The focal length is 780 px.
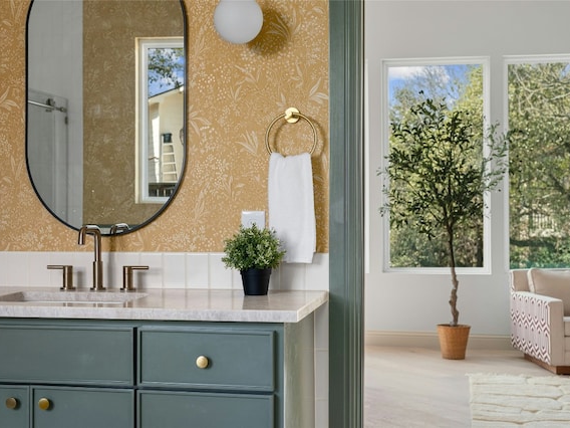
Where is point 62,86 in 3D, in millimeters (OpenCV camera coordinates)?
(-768, -439, 2702)

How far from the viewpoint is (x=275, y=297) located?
7.58 ft

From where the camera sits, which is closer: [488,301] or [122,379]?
[122,379]

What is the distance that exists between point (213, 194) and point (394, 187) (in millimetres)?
4248

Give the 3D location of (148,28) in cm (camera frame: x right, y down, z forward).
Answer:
(-46, -63, 265)

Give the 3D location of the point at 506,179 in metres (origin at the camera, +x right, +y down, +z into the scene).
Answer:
(1.88, -0.29, 6.68)

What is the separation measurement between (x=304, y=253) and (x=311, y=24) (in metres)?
0.75

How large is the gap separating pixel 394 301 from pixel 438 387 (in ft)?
5.34

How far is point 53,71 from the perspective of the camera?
2698mm

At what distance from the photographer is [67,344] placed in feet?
6.87

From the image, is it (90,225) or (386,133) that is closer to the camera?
(90,225)

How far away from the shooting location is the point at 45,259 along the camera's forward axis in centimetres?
269

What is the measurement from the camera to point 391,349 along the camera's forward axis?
6537mm

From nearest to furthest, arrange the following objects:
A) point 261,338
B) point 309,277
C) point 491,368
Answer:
point 261,338
point 309,277
point 491,368

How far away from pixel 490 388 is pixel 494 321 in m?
1.63

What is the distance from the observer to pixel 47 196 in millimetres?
2702

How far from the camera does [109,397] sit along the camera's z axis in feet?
6.78

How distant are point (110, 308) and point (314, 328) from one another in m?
0.74

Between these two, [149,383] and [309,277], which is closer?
[149,383]

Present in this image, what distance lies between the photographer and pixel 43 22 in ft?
8.90

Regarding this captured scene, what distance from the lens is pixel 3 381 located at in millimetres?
2134

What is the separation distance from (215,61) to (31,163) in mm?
731

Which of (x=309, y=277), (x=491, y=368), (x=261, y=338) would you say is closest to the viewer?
(x=261, y=338)
